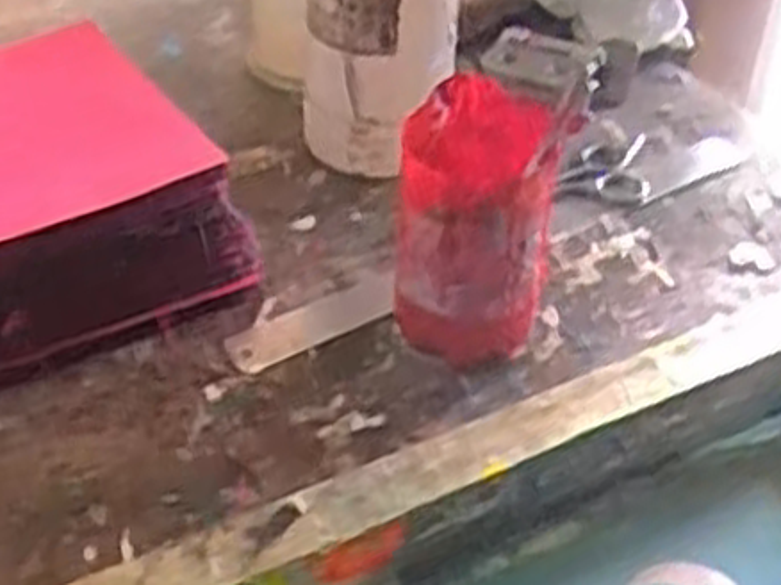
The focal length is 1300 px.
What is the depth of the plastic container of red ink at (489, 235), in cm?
58.4
